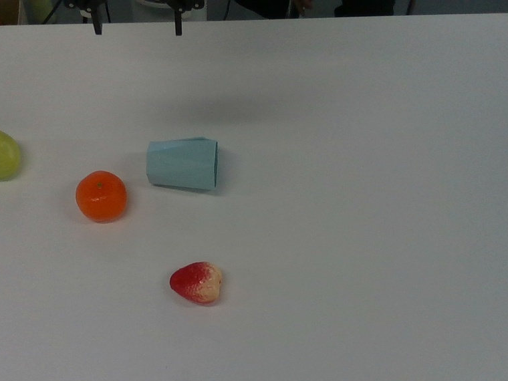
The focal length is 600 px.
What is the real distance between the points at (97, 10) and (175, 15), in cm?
9.1
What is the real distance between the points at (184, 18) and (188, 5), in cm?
2.1
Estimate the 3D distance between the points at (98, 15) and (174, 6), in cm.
9.4
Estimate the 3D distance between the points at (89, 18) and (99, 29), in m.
0.018
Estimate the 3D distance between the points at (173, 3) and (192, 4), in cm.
2.0
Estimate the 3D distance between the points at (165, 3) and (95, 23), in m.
0.090
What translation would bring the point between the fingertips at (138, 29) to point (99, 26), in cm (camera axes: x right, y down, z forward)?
-4.3, 0.1, -1.2
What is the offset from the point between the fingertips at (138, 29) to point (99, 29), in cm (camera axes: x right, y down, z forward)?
-4.3, 0.5, -1.2
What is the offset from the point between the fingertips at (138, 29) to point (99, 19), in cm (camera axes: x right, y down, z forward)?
-4.3, -0.7, -1.2
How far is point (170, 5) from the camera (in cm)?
65.2
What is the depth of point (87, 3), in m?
0.649
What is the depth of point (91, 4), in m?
0.650
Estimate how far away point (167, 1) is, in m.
0.641
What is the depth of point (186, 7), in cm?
66.2
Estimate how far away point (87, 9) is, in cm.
65.5
